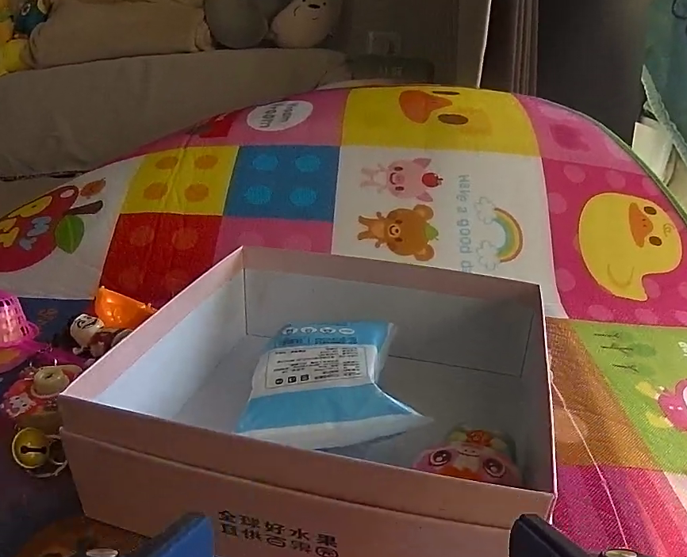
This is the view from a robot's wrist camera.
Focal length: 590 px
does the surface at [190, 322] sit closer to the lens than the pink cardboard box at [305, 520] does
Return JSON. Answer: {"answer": false}
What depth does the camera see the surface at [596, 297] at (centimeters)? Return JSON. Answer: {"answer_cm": 50.1}
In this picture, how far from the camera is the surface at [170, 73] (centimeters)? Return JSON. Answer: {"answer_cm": 122.4}
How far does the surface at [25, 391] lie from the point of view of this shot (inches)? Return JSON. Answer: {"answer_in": 12.2}
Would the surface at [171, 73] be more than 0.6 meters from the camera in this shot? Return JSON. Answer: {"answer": true}
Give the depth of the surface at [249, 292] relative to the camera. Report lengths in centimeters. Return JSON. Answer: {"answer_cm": 39.7}
